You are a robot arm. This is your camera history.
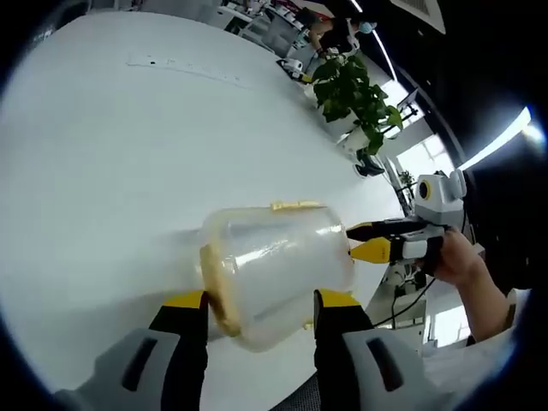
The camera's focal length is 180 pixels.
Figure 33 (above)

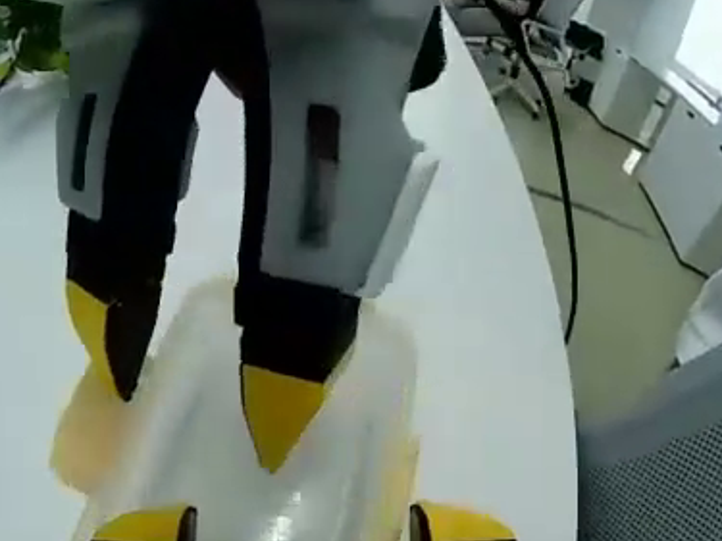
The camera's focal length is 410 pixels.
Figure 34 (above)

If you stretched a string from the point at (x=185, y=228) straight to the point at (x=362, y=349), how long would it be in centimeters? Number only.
16.9
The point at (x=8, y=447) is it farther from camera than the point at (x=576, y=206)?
No.
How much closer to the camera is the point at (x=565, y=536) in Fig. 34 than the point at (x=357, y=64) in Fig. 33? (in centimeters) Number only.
20.7
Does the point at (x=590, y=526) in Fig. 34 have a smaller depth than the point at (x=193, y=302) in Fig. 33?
No.
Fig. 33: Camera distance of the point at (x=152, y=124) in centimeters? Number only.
17.6
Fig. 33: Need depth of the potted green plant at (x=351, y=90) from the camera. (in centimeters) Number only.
42.9
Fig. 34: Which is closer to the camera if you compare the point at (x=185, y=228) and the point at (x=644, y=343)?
point at (x=185, y=228)
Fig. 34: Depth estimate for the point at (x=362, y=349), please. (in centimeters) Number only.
25.1
